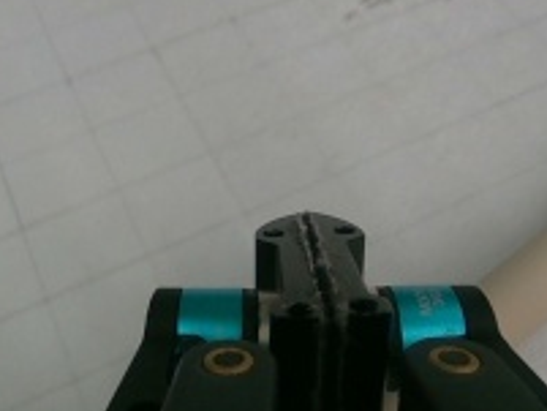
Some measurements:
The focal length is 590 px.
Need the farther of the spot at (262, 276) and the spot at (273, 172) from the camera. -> The spot at (273, 172)
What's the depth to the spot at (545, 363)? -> 11.7 centimeters
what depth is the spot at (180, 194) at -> 13.8 centimeters
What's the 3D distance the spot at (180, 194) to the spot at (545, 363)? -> 8.5 centimeters
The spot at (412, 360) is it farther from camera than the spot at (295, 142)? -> No
